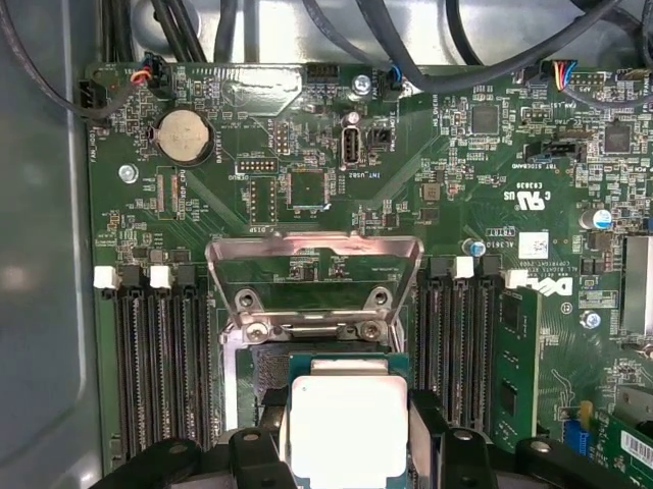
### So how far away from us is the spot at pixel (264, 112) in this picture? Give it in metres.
It's about 0.166 m away.

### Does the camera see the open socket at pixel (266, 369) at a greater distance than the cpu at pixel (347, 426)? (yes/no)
yes

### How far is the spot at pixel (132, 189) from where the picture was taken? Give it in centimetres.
I'd say 16.5 cm.

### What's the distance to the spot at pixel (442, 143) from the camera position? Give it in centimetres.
Somewhere near 17.0 cm.

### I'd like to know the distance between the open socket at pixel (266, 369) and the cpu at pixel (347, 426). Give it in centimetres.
approx 4.4 cm

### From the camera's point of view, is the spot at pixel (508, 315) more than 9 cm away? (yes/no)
yes

